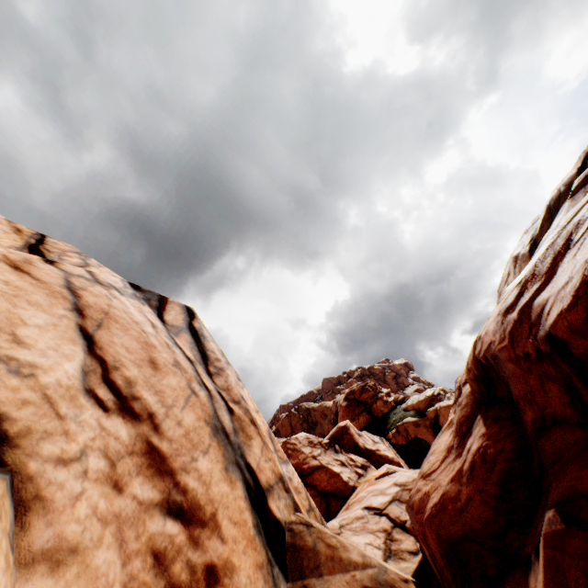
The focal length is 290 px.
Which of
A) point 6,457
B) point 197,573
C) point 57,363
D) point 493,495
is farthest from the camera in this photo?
point 493,495

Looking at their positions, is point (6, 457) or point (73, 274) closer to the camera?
point (6, 457)

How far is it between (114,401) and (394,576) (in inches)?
322

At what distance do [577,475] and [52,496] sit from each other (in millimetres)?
7656

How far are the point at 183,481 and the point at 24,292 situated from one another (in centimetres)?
499

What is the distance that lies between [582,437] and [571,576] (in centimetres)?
213

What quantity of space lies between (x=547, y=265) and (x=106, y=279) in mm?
11316

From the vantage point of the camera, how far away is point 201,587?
5477mm

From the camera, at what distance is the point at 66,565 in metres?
3.68

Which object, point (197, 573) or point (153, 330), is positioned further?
point (153, 330)

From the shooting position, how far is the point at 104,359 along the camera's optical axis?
648cm

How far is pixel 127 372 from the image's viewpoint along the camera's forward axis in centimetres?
689

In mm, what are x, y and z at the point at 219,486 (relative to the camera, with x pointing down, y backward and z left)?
(4841, -7395, 1883)

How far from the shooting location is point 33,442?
4051 mm

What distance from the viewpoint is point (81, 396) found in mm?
5301

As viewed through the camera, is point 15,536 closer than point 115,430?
Yes

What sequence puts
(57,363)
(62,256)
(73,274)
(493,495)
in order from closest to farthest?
(57,363) → (493,495) → (73,274) → (62,256)

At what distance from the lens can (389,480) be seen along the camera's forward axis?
16.3 meters

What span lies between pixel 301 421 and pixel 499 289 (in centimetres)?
7097

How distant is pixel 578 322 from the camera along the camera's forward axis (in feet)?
14.4

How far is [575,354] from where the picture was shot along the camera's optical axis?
466 cm

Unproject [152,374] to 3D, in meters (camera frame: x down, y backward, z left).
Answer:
(2.09, -7.63, 3.66)

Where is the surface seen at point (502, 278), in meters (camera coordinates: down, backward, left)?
(-0.82, -15.85, -11.22)
